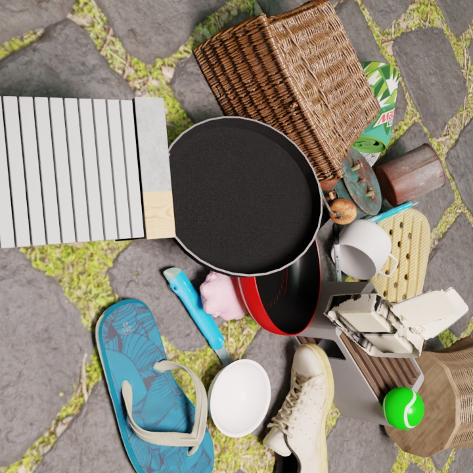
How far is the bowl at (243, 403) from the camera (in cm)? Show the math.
Edge pixels: (239, 359), (239, 437)
Physical size across the view ~ 11.5 cm
Size in pixels = 437 - 359 = 78 px
Focal length ~ 600 px
Depth = focal length * physical size / size in pixels = 600 * 11.5 / 78 = 88.5 cm
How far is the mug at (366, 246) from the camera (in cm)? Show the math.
Edge pixels: (336, 262), (397, 262)
Physical size across the view ~ 10.7 cm
Size in pixels = 397 - 336 = 61 px
Depth = focal length * physical size / size in pixels = 600 * 10.7 / 61 = 105.2 cm
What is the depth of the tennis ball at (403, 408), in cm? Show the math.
Edge pixels: (403, 386), (403, 430)
Physical size across the view ~ 6.8 cm
Size in pixels = 430 - 386 = 44 px
Depth = focal length * physical size / size in pixels = 600 * 6.8 / 44 = 92.7 cm
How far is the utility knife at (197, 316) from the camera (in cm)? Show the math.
Edge pixels: (169, 267), (232, 362)
Physical size across the view ~ 16.3 cm
Size in pixels = sqrt((232 - 169)**2 + (362 - 267)**2) = 114 px
Depth = focal length * physical size / size in pixels = 600 * 16.3 / 114 = 85.8 cm
